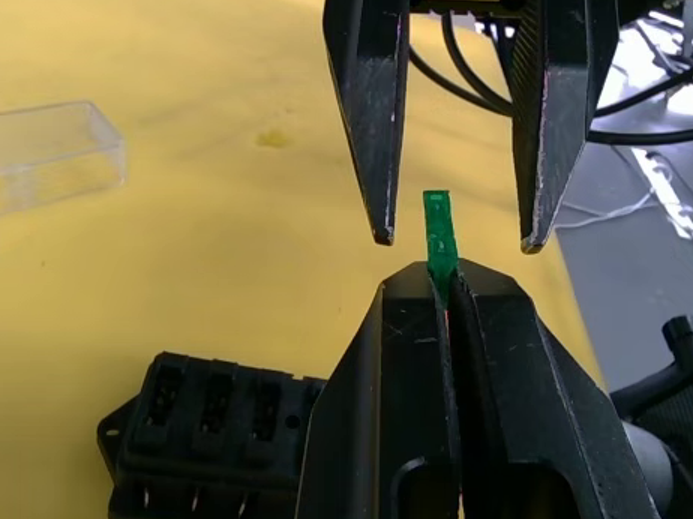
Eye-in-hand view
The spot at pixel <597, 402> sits 6.6 cm from the camera.
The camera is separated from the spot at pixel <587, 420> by 6.4 cm.
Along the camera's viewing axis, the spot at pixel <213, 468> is 16.9 cm out.
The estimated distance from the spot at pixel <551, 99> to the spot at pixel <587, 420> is 6.0 cm.
